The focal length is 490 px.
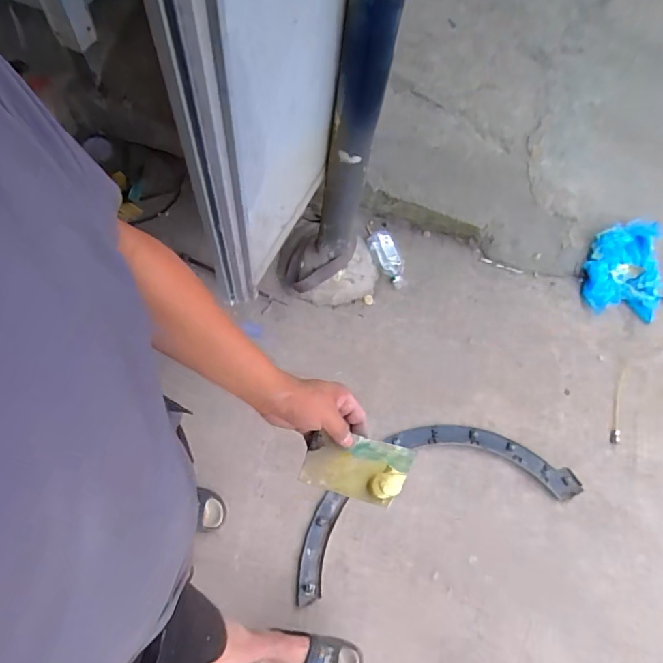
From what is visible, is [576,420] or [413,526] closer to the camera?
[413,526]

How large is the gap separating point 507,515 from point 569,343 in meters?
0.635

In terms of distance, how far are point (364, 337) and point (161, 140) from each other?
41.05 inches

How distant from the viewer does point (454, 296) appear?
5.714ft

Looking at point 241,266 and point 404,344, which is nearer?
point 241,266

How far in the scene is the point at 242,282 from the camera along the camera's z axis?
1.102m

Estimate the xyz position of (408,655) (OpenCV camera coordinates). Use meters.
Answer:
(0.206, 0.868, 1.304)

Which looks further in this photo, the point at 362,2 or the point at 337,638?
the point at 337,638

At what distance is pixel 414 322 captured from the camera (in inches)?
67.36

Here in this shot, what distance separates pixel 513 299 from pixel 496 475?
618 millimetres

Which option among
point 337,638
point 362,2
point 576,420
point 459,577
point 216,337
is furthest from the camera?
point 576,420

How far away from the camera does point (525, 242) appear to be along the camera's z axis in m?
1.769

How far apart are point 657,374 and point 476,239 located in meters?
0.757

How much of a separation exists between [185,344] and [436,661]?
1235mm

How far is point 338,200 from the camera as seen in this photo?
142.8cm

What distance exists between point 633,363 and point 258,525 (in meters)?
1.348

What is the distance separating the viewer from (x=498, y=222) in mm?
1739

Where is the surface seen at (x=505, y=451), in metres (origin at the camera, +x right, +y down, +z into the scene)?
(0.550, 0.382, 1.554)

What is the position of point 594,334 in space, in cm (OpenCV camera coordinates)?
(90.8, 1.1, 170.9)

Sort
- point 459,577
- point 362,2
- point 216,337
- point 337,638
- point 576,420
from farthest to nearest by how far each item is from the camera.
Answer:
point 576,420
point 459,577
point 337,638
point 362,2
point 216,337

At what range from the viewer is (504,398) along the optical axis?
5.328ft

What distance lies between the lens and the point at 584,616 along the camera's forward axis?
1.366 meters

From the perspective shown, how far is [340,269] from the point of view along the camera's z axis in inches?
66.14
